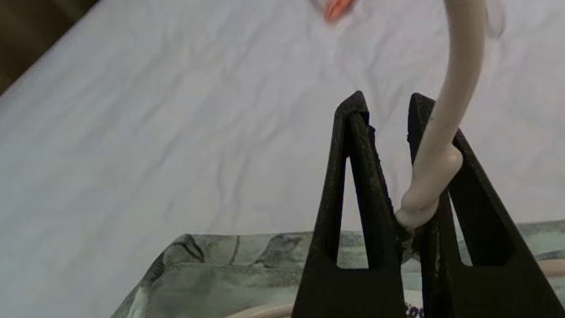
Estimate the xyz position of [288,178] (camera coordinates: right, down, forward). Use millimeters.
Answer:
(8, 23, 627)

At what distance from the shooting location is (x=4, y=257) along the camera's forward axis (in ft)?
2.39

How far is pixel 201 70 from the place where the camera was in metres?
0.77

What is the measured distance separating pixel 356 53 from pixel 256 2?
0.21 m

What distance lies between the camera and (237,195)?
0.64 m

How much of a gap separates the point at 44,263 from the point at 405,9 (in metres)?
0.59

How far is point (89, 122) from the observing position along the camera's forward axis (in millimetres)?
798

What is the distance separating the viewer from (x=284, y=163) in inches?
25.15

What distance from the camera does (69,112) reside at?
824 millimetres

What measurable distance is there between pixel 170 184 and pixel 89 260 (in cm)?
12.9

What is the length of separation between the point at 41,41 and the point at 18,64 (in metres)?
0.10

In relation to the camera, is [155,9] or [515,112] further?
[155,9]

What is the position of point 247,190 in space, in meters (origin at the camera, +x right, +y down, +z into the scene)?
(-0.041, 0.038, 0.636)

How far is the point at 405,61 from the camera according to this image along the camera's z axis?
65.9 centimetres

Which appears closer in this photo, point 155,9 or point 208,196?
point 208,196

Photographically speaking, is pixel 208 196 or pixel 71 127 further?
pixel 71 127

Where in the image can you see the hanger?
[448, 81]

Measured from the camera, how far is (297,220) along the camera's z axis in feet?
1.95
